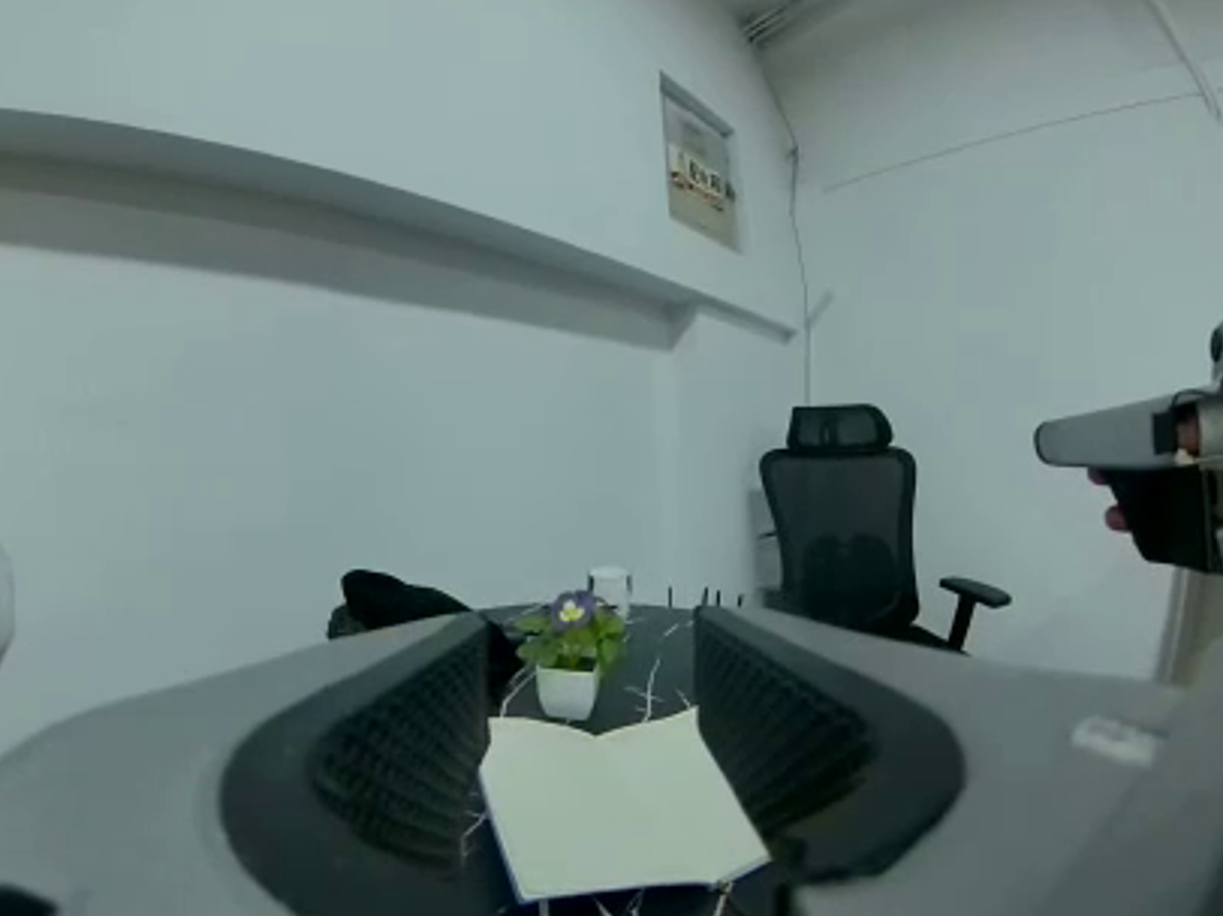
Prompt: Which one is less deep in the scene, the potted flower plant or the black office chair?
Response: The potted flower plant is nearer the lens.

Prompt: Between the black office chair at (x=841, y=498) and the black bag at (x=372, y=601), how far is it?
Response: Approximately 1.318 metres.

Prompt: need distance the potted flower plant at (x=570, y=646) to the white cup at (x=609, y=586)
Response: 0.270 metres

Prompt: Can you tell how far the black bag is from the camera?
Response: Roughly 0.534 metres from the viewpoint.

